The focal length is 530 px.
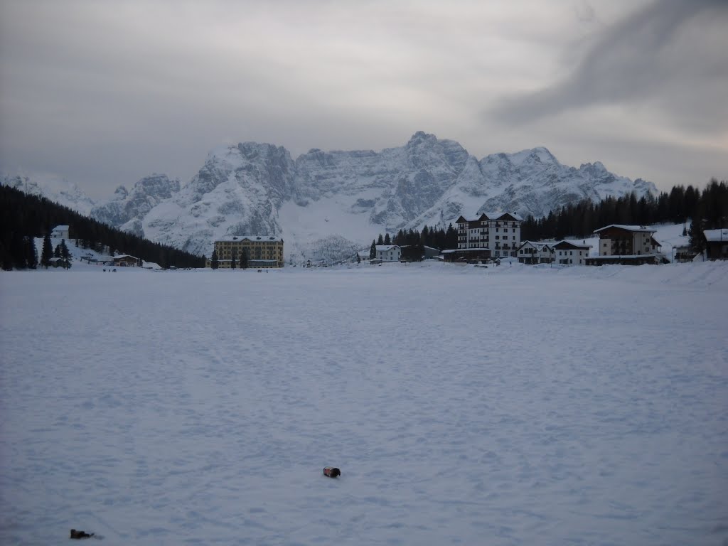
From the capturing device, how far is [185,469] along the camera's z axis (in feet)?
27.3

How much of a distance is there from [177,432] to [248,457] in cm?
197

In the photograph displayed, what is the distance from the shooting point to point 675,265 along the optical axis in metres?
63.9

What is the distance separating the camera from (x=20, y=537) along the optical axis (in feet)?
21.2

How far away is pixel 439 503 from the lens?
731cm

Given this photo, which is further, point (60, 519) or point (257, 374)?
point (257, 374)

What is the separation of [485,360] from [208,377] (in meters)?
8.25

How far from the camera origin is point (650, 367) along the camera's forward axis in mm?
15102

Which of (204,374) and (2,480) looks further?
(204,374)

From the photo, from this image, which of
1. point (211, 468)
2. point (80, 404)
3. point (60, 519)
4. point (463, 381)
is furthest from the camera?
point (463, 381)

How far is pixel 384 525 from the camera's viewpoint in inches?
266

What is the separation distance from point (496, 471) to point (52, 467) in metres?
7.07

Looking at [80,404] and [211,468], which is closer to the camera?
[211,468]

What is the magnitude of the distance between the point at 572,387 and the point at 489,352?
455 centimetres

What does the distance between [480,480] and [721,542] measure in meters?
3.03

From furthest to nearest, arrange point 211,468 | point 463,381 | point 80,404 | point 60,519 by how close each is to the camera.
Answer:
point 463,381, point 80,404, point 211,468, point 60,519

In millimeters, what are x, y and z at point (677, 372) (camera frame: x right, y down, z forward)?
(8612, 2727, 14438)

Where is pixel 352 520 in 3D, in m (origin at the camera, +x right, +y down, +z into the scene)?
(-0.15, 3.24, 6.88)

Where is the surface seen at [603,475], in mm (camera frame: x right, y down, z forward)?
(3688, 3129, 8094)

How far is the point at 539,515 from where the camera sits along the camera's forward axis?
275 inches

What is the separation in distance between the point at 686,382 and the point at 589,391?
2825 mm

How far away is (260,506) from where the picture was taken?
7230mm

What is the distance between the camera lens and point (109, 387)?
13.1 meters
